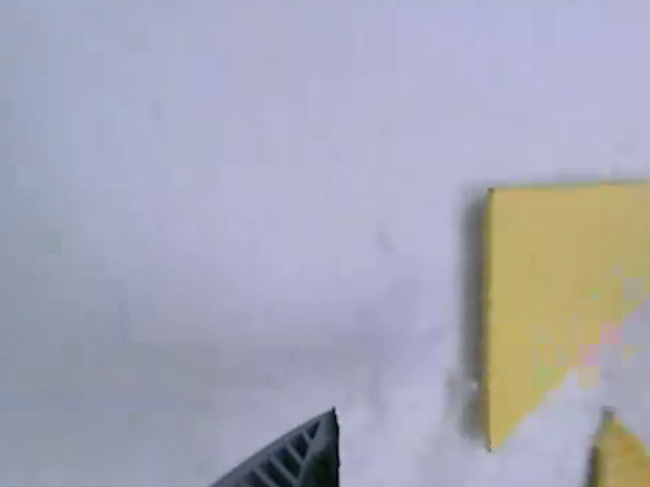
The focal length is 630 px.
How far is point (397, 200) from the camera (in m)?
0.168
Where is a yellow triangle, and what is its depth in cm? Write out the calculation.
Position in the image: (576, 255)
Endpoints: (497, 189), (623, 316)
Span in pixels = √((623 − 497)² + (316 − 189)²) = 179 px
Real span ≈ 4.6 cm
Depth = focal length × real span ÷ span in pixels = 630 × 4.6 ÷ 179 = 16.2 cm
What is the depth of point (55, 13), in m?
0.165
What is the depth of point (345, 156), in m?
0.168
